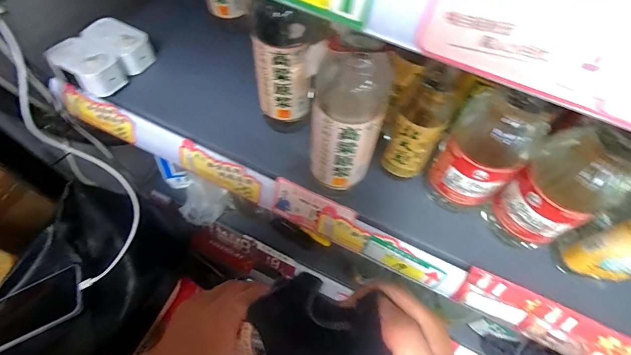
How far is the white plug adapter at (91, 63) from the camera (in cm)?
46.3
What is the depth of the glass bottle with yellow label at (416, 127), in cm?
35.9
